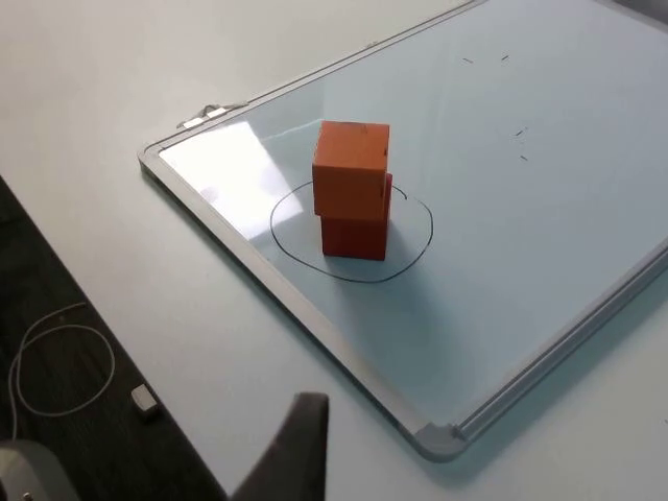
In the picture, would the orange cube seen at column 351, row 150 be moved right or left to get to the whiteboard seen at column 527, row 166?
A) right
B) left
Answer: A
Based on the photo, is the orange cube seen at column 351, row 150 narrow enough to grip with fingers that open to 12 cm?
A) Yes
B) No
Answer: A
